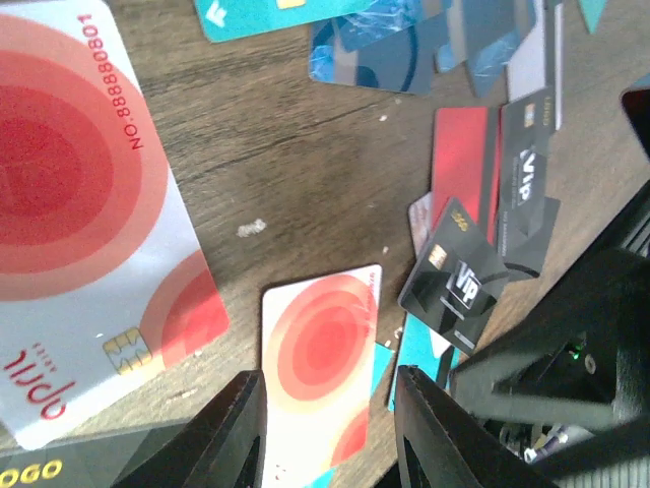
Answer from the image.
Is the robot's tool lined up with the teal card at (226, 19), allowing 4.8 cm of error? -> No.
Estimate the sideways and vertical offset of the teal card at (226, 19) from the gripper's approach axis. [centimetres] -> Left by 2.5 cm, then up by 8.1 cm.
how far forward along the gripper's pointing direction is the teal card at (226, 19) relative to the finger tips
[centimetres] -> Roughly 3.7 cm.
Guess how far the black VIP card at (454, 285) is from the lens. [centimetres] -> Roughly 19.6 cm.
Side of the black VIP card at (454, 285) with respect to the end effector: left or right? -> Right.
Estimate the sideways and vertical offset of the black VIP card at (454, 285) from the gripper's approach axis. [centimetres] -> Right by 6.1 cm, then down by 2.8 cm.
